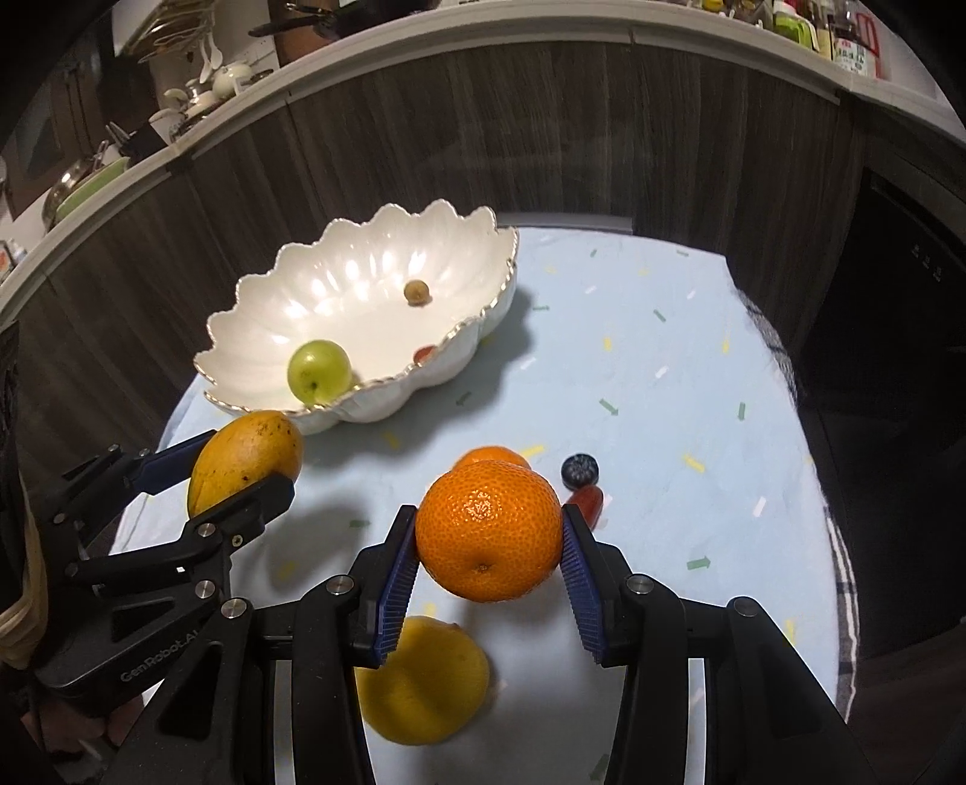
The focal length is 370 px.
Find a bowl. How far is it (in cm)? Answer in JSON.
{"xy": [337, 287], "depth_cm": 35.9}
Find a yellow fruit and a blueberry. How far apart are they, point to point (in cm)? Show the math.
Yellow fruit: at (256, 445), depth ≈ 13.6 cm
Blueberry: at (578, 473), depth ≈ 19.7 cm
Offset across the image ≈ 14.8 cm
Depth offset = 19.7 − 13.6 = 6.1 cm
Straight-line distance = √(offset across the image² + depth offset²) = √(14.8² + 6.1²) = 16.0 cm
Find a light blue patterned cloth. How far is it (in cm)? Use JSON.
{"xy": [628, 352], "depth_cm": 26.2}
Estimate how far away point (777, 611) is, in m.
0.13
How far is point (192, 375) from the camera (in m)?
0.72
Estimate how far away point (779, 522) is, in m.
0.16
